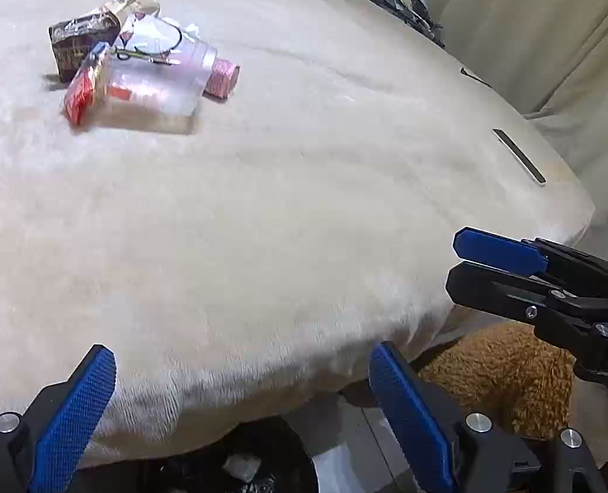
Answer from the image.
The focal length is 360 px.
How much distance separates the camera from the spot at (206, 115)? Reply in plain English.
About 268 mm.
What is the distance between the camera and the spot at (298, 306)? Reply in plain English.
The camera is 209 mm from the spot at (298, 306).
I need to know if the spot at (524, 335) is closer than 800 mm to the camera. Yes or no?
yes
please estimate depth for the spot at (360, 6)
Reply in plain English.
About 1008 mm from the camera.
